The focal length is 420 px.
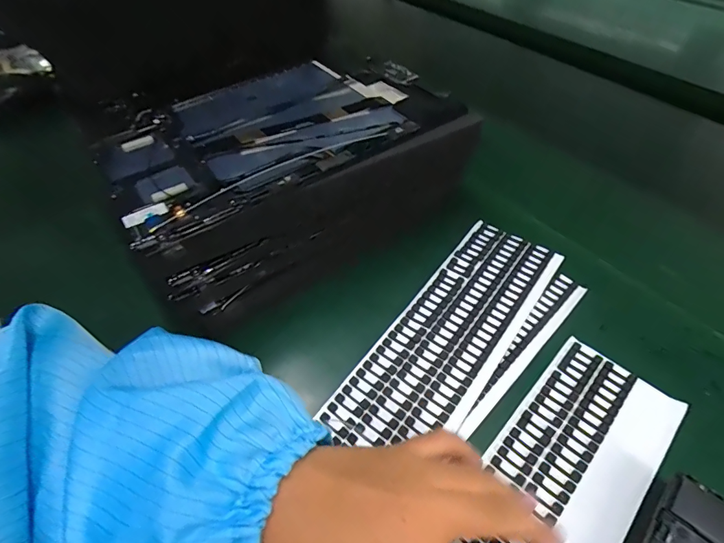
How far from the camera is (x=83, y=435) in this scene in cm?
18.1

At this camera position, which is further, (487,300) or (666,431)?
(487,300)

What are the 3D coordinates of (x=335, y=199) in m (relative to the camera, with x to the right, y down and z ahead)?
(-0.018, -0.048, 0.282)

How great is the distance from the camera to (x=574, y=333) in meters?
0.286

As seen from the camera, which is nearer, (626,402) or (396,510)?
(396,510)

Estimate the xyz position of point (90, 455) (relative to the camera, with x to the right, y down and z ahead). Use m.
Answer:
(-0.114, 0.077, 0.178)

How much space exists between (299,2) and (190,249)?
0.503 meters

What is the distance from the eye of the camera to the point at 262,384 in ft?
0.692

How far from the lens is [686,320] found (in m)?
0.295

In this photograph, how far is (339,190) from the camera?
27.8cm

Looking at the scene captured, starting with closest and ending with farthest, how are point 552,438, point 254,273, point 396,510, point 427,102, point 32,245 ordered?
point 396,510, point 552,438, point 254,273, point 427,102, point 32,245

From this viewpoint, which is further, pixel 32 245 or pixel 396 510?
pixel 32 245

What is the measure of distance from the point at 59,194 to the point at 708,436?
739 millimetres

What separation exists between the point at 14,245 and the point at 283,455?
2.206 feet

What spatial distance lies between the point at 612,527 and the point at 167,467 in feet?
0.706

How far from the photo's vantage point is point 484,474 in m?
0.204

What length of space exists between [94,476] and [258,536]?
2.86 inches

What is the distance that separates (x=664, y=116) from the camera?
52.3 cm

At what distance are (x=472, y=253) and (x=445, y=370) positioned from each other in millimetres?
106

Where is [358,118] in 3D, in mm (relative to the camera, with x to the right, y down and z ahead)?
(-3, -110, 304)

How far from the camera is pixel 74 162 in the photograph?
0.548 metres

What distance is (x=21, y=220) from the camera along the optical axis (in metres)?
0.605

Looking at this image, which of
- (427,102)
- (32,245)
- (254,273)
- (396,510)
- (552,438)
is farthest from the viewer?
(32,245)
